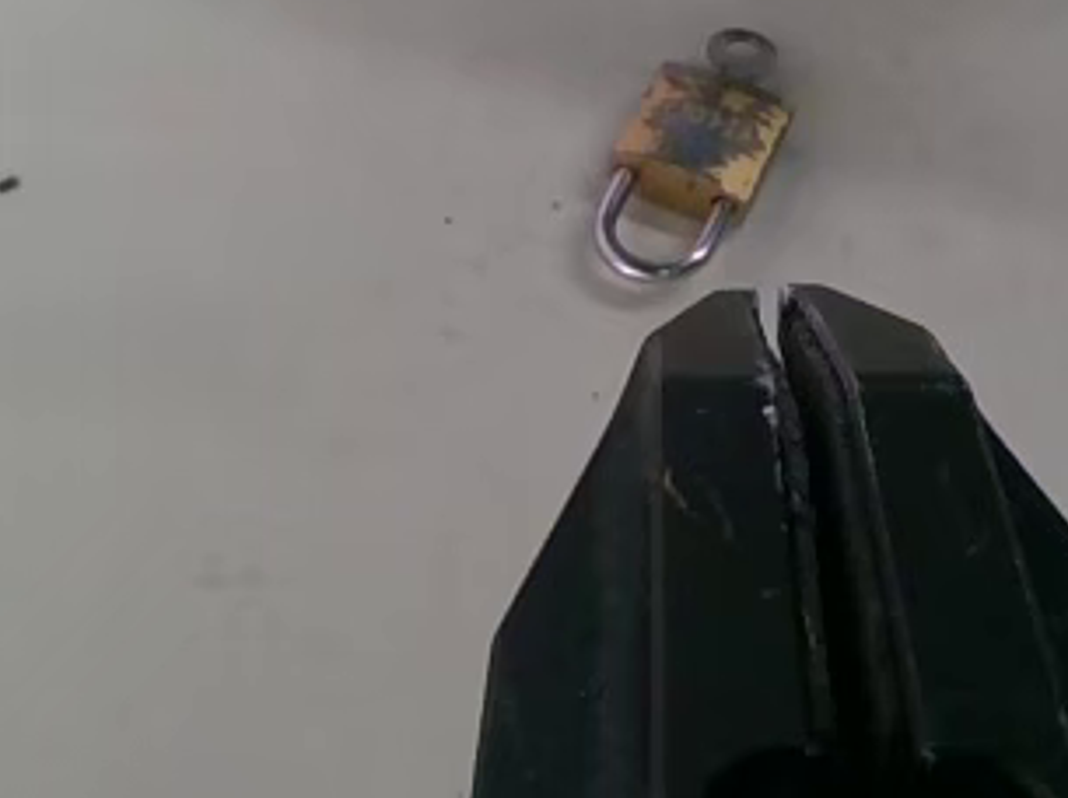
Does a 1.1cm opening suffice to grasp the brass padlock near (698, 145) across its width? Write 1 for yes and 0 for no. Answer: 0
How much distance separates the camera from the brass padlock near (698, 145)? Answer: ~21.3cm
